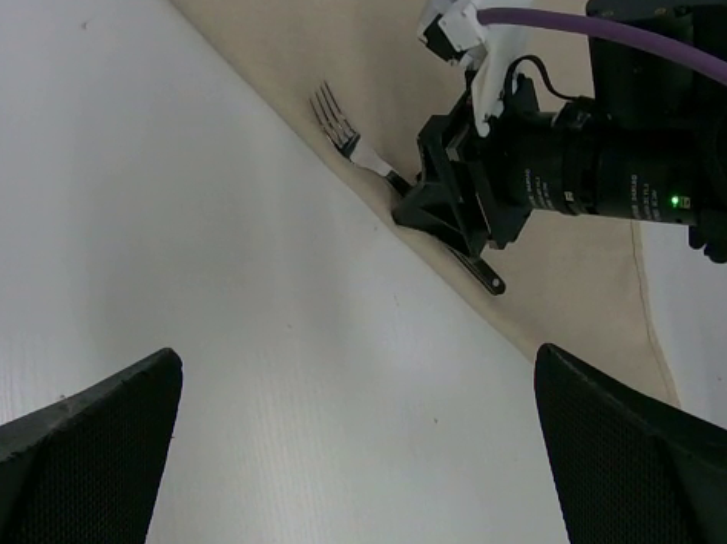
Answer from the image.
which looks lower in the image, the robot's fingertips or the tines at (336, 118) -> The robot's fingertips.
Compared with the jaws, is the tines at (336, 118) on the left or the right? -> Left.
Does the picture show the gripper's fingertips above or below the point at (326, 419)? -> Above.
